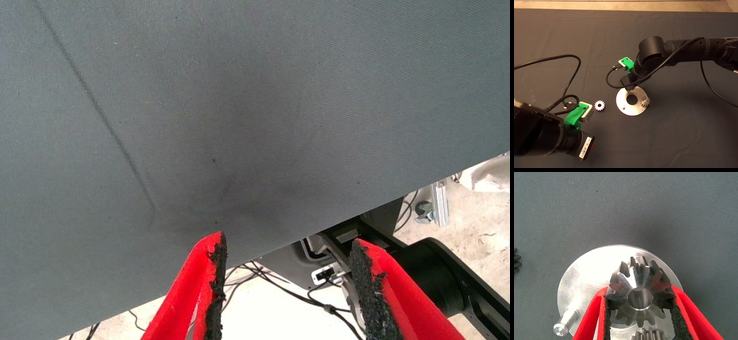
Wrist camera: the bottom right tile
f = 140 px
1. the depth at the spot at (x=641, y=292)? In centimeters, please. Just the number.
8.1
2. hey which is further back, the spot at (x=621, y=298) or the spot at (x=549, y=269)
spot at (x=549, y=269)
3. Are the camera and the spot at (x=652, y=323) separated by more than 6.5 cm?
Yes
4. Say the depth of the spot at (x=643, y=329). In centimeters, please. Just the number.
14.9
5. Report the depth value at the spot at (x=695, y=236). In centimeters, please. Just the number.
13.0
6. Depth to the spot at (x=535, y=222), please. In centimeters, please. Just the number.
13.4
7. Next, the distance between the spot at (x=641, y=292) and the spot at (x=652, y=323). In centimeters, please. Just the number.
2.4
